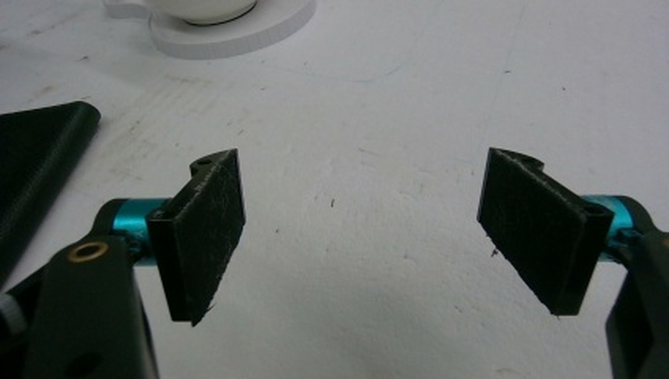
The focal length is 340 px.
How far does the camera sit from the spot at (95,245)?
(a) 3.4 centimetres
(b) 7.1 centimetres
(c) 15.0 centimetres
b

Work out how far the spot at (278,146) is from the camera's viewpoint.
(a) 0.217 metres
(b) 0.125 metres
a

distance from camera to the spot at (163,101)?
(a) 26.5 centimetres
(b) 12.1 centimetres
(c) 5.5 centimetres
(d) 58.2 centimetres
a

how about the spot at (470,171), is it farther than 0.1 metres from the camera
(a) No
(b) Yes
b

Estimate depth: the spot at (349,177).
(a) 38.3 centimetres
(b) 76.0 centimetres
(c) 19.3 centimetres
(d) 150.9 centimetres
c

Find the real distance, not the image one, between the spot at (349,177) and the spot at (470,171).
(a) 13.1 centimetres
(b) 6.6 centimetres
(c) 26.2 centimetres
b

